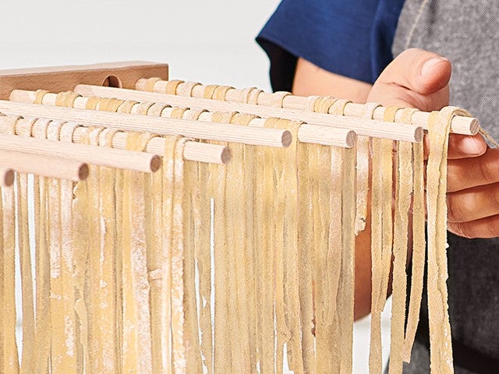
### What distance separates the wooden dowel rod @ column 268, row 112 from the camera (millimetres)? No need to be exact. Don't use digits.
Seven hundred twenty-six millimetres.

